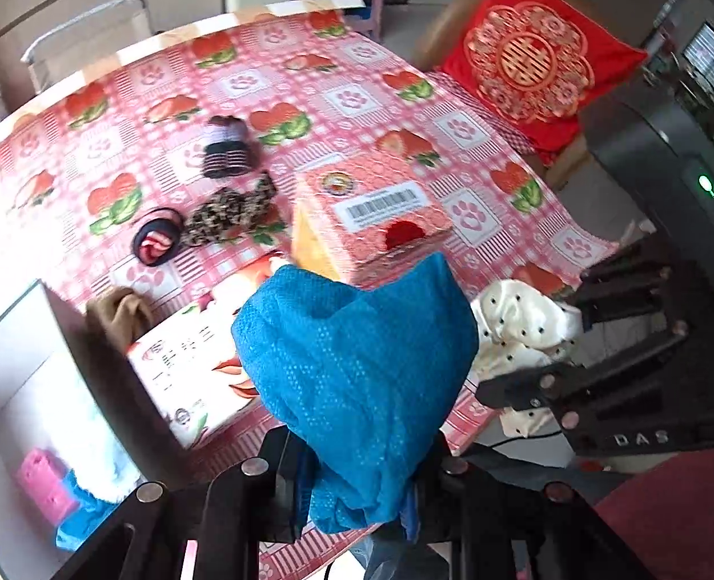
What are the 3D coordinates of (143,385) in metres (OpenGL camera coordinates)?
(-0.164, -0.071, -0.226)

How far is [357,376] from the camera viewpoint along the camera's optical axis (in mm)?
78

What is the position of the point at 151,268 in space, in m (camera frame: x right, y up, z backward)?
(-0.215, 0.026, -0.322)

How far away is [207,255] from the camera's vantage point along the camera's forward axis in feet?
1.11

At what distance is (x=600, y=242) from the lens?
0.42 metres

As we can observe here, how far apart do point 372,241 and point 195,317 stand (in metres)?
0.15

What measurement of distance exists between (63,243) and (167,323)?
23.5 centimetres

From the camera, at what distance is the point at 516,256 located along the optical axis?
40.9cm

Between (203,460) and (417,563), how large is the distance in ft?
0.97

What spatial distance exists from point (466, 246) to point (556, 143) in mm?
494

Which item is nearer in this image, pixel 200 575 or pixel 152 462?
pixel 200 575

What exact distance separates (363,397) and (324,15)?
0.78 m

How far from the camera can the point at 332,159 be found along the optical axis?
420mm

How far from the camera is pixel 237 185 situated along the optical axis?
0.38 metres

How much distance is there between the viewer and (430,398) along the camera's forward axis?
7.8 centimetres

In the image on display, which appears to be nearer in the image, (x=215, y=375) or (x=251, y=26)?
(x=215, y=375)

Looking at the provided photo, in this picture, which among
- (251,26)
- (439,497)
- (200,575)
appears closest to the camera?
(200,575)

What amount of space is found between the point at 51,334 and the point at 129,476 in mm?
155

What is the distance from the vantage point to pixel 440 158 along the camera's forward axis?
0.46m

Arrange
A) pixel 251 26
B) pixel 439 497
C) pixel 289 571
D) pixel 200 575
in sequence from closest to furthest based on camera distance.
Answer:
pixel 200 575
pixel 439 497
pixel 289 571
pixel 251 26

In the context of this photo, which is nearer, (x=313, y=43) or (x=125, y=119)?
(x=125, y=119)

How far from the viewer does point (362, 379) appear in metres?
0.08

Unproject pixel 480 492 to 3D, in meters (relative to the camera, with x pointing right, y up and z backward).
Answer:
(0.028, -0.045, -0.066)
